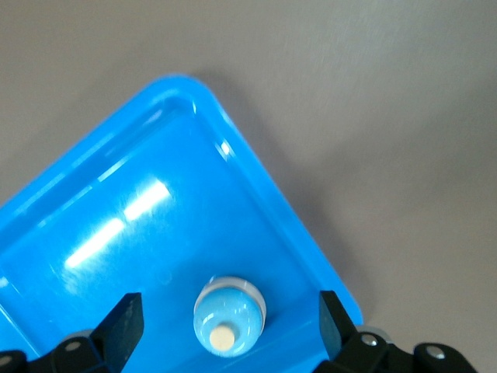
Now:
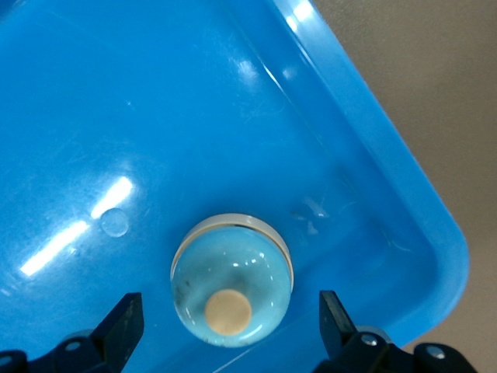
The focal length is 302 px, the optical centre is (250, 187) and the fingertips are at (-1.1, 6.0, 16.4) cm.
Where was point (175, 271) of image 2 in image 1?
[196, 310]
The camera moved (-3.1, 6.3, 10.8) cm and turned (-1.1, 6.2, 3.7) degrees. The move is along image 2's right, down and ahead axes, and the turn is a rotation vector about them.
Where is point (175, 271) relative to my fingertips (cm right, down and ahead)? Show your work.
Same point in image 1: (196, 310)
Lens distortion: small
Without the rotation = (196, 310) rotated by (1.1, -6.2, -3.7) degrees = (170, 311)
Disparity in y = 311 − 271 = 40 px
Pixels from centre = 311 − 187 = 124 px
Depth = (focal length × move down − pixels from centre × move ahead) ÷ disparity = (302 × 6.3 − 124 × 10.8) ÷ 40 = (1902.6 − 1339.2) ÷ 40 = 563.4 ÷ 40 = 14.1 cm
Right of the camera = (x − centre x) × depth ÷ focal length = (175 − 250) × 14.1 ÷ 302 = -3.5 cm
Down from the camera = (y − centre y) × depth ÷ focal length = (271 − 187) × 14.1 ÷ 302 = 3.9 cm
From the fingertips = (right, down, depth) − fingertips = (-3.5, 3.9, 14.1) − (-1.1, 6.0, 16.4) = (-2.4, -2.1, -2.3) cm
Would the fingertips close on that exact spot? no
